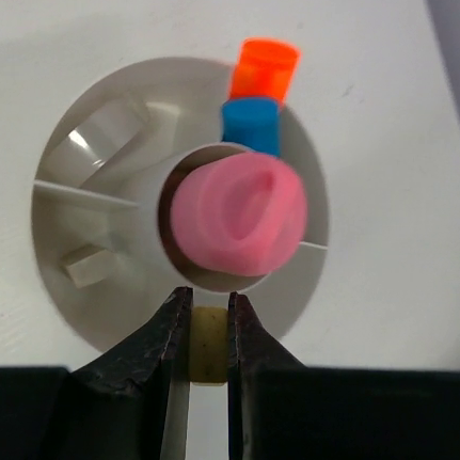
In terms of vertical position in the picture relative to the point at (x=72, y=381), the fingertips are further up.
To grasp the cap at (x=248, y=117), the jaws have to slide right.
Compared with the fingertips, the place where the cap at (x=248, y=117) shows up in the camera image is higher.
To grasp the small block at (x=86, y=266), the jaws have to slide left.
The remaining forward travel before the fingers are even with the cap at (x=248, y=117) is 79 mm.
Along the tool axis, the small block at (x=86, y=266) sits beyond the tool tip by 33 mm.
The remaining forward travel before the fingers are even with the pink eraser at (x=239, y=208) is 13 mm.
